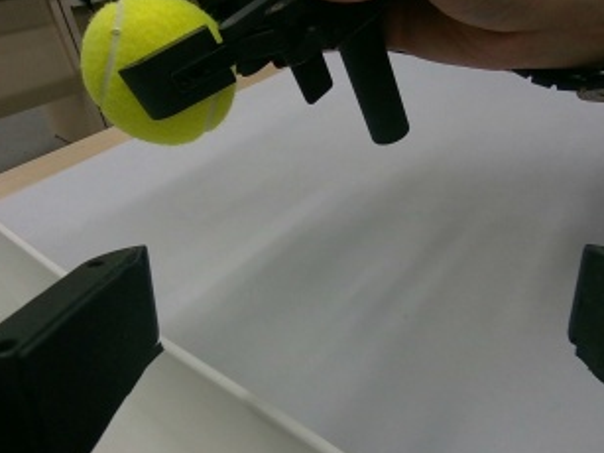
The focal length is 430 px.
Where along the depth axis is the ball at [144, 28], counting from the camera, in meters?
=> approximately 0.179 m
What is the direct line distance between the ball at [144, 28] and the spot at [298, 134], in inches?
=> approximately 11.4 in
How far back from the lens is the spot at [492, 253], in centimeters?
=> approximately 29.7 cm
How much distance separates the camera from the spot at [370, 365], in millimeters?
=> approximately 233 mm
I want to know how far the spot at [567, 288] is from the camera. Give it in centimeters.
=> approximately 26.6 cm
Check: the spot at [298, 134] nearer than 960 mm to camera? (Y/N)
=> Y
